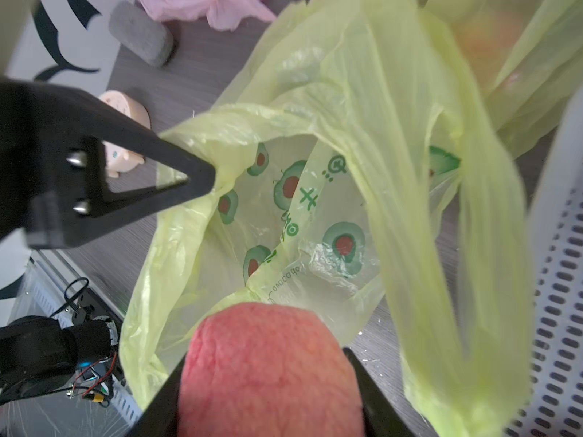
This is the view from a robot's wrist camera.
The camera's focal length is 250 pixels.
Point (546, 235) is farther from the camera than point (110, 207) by 2.9 cm.
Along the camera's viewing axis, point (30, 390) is 26.9 cm out.
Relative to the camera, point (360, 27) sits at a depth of 12.1 cm.
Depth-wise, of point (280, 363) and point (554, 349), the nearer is point (280, 363).
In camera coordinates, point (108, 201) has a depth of 11.9 cm.
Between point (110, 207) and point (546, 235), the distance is 23.6 cm.
